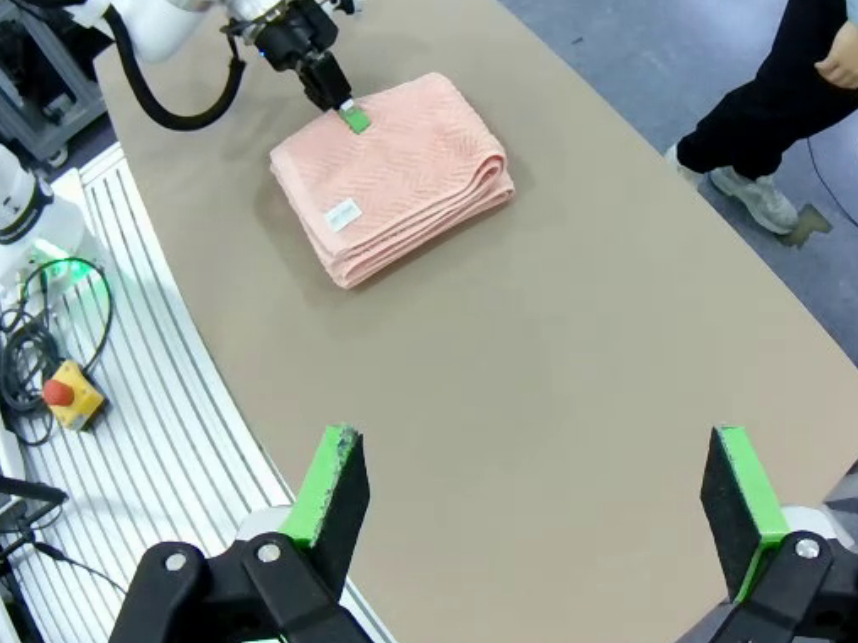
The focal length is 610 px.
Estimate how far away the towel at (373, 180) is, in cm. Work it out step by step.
True span: about 24.3 cm
Endpoints: (302, 220), (482, 120)
Span in the image = sqrt((482 - 302)^2 + (220 - 120)^2) = 206 px
Distance from the camera = focal length * true span / span in the image = 610 * 24.3 / 206 = 72.0 cm
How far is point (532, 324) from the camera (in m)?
0.674
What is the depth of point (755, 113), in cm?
123.9
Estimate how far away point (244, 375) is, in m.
0.643
